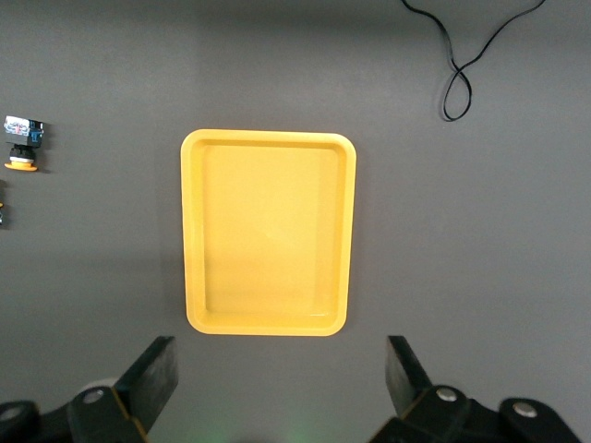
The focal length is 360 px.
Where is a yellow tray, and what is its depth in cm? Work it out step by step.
Location: (268, 231)
Endpoints: (264, 335), (268, 131)
Apparent span = √((268 − 264)² + (335 − 131)²) = 204 px
Real span ≈ 33.7 cm
Distance from the camera = focal length × real span ÷ apparent span = 360 × 33.7 ÷ 204 = 59.5 cm
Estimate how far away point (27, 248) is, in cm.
59.7
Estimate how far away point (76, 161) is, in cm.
56.9
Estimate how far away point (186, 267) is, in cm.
58.6
